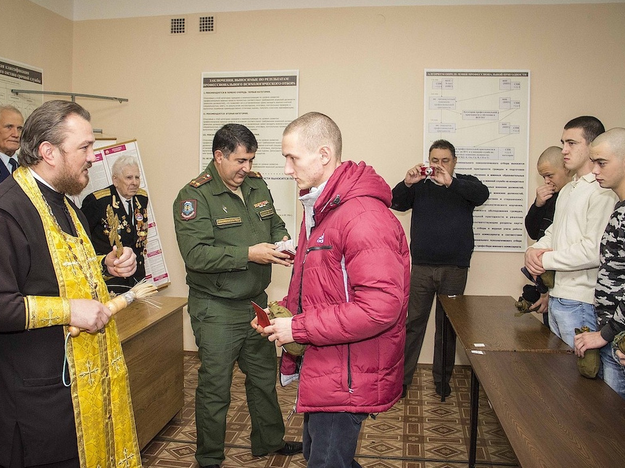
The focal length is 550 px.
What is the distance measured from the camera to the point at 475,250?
4654mm

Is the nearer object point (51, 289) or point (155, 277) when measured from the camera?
point (51, 289)

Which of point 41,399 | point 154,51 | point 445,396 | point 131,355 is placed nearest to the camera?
point 41,399

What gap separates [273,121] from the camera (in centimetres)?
474

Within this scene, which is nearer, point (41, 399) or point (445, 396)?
point (41, 399)

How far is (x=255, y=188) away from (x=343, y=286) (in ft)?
4.56

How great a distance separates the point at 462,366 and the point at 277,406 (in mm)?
2251

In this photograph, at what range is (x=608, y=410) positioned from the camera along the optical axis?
1.84 metres

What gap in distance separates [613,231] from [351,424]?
1.38 metres

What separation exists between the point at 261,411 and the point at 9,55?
339 cm

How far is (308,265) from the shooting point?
1887 millimetres

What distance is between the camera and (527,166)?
15.0 ft

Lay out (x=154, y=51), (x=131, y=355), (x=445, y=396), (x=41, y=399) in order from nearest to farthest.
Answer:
1. (x=41, y=399)
2. (x=131, y=355)
3. (x=445, y=396)
4. (x=154, y=51)

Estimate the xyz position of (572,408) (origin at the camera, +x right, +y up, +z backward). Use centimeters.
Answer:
(85, -57, -186)

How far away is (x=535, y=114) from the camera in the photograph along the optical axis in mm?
4560

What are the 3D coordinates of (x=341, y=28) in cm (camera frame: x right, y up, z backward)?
(24, 173, -465)

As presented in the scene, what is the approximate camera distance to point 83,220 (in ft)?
6.71

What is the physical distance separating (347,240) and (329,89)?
319 cm

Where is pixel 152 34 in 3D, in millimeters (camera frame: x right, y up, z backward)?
(-1420, 1779, -4845)

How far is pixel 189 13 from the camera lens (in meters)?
4.79

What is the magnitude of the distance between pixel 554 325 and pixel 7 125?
3468 millimetres

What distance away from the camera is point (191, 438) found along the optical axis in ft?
10.8

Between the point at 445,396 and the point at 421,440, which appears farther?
the point at 445,396
